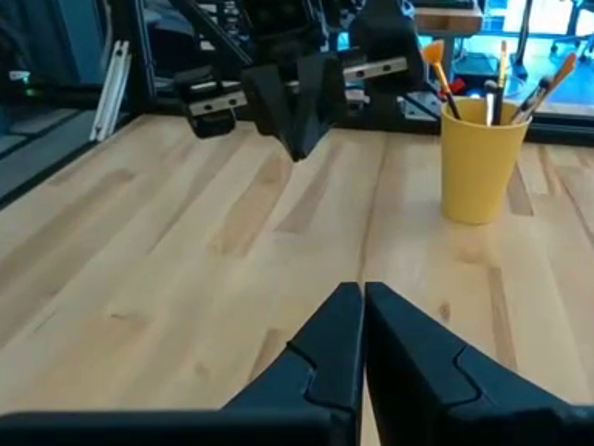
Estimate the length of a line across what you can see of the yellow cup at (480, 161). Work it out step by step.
Actual size ≈ 6.5 cm
Edge pixels: (443, 161), (515, 161)
Size in the image = 515 - 443 = 72 px
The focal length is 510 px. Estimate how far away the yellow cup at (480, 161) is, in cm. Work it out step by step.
Distance from the camera = focal length · actual size / size in the image = 510 · 6.5 / 72 = 46.0 cm
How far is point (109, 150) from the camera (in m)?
0.654
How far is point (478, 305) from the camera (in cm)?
39.2
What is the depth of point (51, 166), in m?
0.605
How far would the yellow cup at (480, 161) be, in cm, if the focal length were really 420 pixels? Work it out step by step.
Distance from the camera = focal length · actual size / size in the image = 420 · 6.5 / 72 = 37.9 cm
